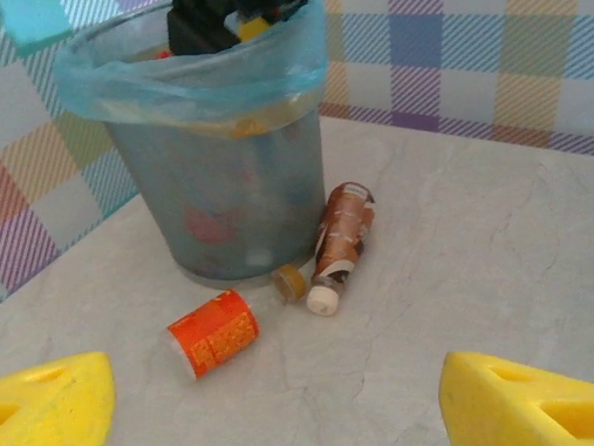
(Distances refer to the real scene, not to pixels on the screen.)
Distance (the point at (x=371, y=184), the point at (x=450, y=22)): 0.285 m
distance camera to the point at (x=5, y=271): 0.616 m
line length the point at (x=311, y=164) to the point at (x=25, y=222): 0.420 m
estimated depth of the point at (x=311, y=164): 0.496 m
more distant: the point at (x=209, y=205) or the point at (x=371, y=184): the point at (x=371, y=184)
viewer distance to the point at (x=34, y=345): 0.530 m
